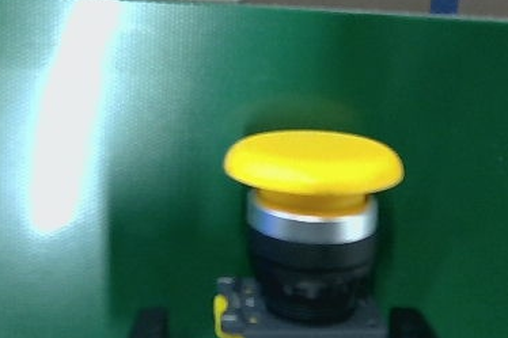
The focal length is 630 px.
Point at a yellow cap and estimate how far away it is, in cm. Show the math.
Position in the image: (306, 171)
Endpoints: (228, 173), (402, 173)
Size in the image = 402 − 228 = 174 px
True size ≈ 4.0 cm
Depth = focal length × true size / size in the image = 630 × 4.0 / 174 = 14.5 cm
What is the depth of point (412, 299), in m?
0.17
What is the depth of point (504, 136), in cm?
16.7
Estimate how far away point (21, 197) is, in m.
0.17
